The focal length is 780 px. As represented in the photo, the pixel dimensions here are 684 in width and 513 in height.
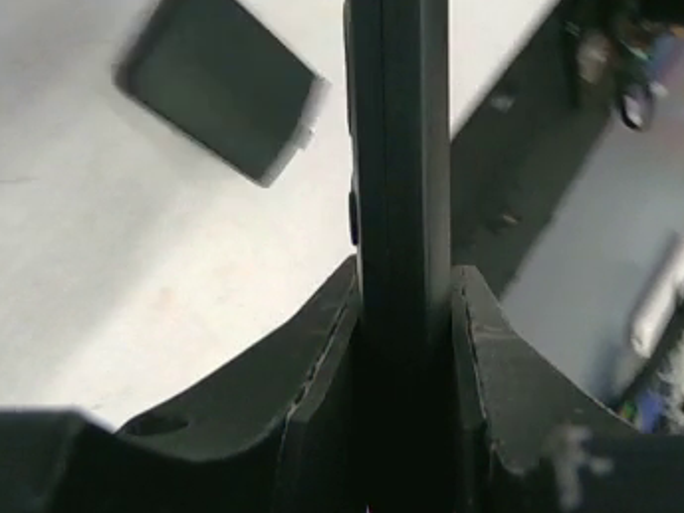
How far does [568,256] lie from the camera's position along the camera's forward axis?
1.680 ft

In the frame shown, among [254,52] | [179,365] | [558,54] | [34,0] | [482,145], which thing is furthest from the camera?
[558,54]

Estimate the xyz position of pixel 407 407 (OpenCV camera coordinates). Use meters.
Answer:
(0.009, 0.020, 0.104)

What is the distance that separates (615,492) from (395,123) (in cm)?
6.6

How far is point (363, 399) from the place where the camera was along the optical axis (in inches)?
4.20

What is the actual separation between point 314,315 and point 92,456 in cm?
7.7

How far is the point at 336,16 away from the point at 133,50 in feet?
0.26

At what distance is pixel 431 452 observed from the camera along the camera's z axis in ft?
0.35

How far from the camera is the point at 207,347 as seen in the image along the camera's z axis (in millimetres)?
262

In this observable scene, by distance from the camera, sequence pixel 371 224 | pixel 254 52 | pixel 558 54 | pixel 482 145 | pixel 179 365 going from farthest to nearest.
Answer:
pixel 558 54 > pixel 482 145 > pixel 179 365 > pixel 254 52 > pixel 371 224

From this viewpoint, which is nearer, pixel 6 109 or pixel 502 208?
pixel 6 109

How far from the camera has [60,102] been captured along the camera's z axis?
190 mm

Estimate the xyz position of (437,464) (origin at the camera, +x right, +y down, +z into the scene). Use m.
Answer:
(0.013, 0.028, 0.106)

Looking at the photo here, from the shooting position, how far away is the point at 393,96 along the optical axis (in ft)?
0.30

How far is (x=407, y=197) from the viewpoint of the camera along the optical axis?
0.312 ft

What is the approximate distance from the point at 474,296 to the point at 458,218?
0.816ft

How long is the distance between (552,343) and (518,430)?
19.34 inches

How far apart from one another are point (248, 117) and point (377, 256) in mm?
143

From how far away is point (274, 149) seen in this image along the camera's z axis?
0.802 feet

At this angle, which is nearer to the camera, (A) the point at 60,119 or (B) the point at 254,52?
(A) the point at 60,119

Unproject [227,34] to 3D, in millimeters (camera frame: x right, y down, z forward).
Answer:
(-31, -61, 215)

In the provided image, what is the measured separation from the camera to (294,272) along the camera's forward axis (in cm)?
28.4

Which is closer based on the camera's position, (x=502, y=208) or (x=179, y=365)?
(x=179, y=365)
